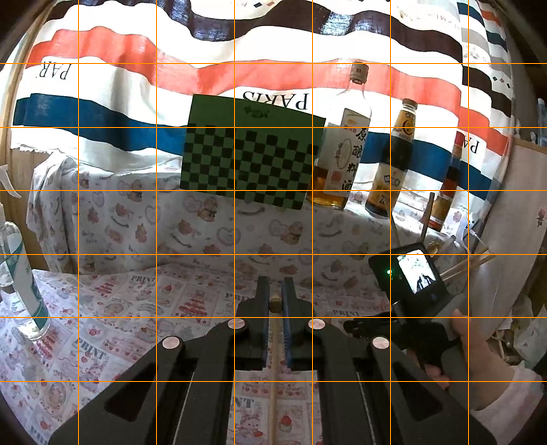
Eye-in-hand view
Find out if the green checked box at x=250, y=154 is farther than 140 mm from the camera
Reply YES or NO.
YES
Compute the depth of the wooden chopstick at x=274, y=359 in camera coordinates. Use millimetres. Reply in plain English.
That's 215 mm.
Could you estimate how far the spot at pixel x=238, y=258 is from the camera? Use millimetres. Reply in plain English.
Somewhere near 334 mm.
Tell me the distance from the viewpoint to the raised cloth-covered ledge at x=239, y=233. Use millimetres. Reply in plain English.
The raised cloth-covered ledge at x=239, y=233 sits about 313 mm away.
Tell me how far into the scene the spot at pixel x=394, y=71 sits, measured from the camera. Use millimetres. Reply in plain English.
258 mm or so.
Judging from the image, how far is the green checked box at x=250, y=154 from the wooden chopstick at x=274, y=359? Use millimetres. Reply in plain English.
The distance is about 253 mm.
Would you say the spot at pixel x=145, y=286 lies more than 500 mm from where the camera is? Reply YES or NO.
NO
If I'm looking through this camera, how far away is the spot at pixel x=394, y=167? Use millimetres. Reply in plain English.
The camera is 327 mm from the spot at pixel x=394, y=167.
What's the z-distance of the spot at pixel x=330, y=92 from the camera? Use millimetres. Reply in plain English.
Its depth is about 293 mm.
